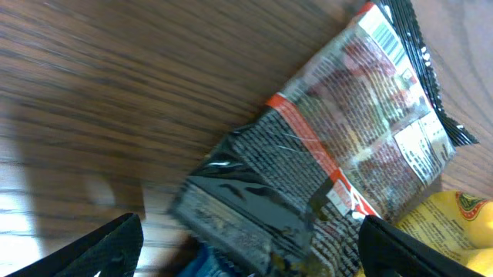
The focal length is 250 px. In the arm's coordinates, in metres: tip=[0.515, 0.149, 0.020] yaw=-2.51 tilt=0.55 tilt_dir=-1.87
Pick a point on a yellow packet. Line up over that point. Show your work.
Yellow packet: at (449, 222)
Going straight down, the gripper lands at: (220, 201)
Gap right in the picture ≈ 0.107 m
Gap up in the picture ≈ -0.013 m
Picture right, in the arm's axes = (cos(yaw), sin(yaw)) = (cos(-2.51), sin(-2.51)) = (-0.807, -0.590)
Picture up, in the arm's axes = (-sin(yaw), cos(yaw)) = (0.590, -0.807)
Move = gap right × picture right + gap up × picture up = 0.107 × (-0.807, -0.590) + (-0.013) × (0.590, -0.807) = (-0.094, -0.053) m
New position = tip + move = (0.515, 0.149) + (-0.094, -0.053) = (0.421, 0.096) m
Length of the move = √((-0.094)² + (-0.053)²) = 0.108 m
Lined up before moving (within 0.02 m)? 0.108 ≥ 0.02, so no
